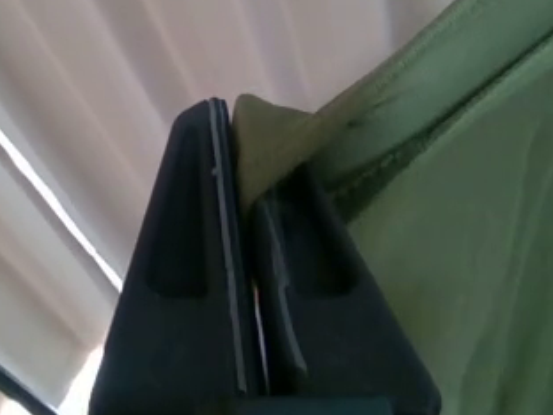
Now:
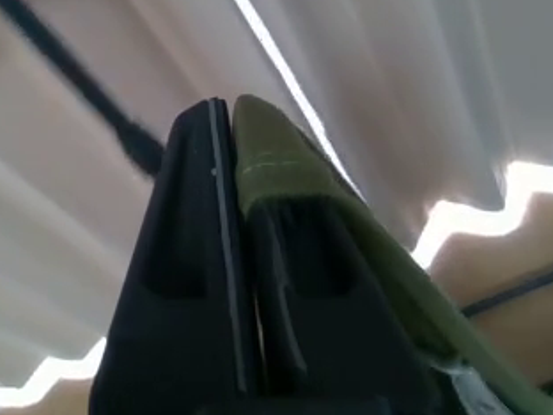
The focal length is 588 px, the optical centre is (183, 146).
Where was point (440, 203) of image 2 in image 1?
hidden
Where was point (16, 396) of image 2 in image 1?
out of view
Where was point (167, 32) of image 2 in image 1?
out of view
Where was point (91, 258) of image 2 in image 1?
out of view
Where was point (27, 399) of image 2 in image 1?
out of view
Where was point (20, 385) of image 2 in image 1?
out of view
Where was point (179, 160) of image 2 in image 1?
on the gripper
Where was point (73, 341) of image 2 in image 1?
out of view
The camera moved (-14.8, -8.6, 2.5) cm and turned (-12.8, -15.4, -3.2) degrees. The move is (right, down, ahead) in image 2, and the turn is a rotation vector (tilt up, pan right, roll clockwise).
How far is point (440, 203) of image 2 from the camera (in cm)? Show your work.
In image 1: hidden, so can't triangulate
Depth by eye ≈ 109.4 cm
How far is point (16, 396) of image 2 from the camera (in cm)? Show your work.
In image 1: out of view, so can't triangulate
Depth by eye ≈ 143.3 cm
